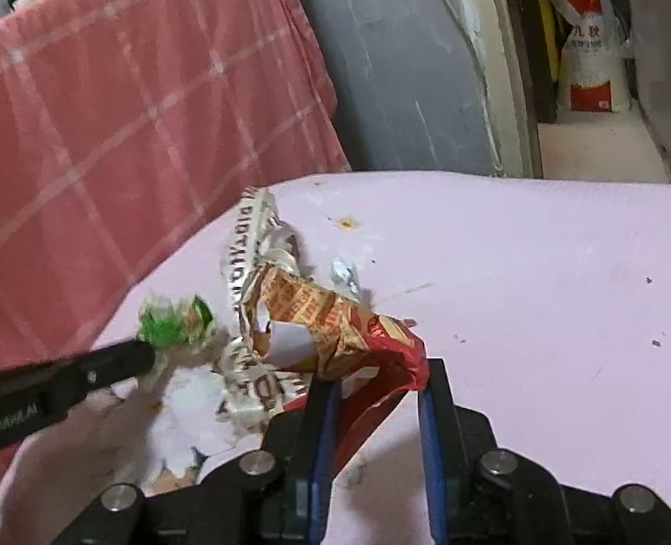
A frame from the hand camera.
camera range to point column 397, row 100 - 65.3 cm.
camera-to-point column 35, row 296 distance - 29.6 cm.
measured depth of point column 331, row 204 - 31.2 cm.
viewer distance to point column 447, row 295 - 21.9 cm.
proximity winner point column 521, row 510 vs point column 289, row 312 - Point column 521, row 510.
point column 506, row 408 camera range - 15.7 cm.
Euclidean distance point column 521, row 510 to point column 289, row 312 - 7.3 cm.
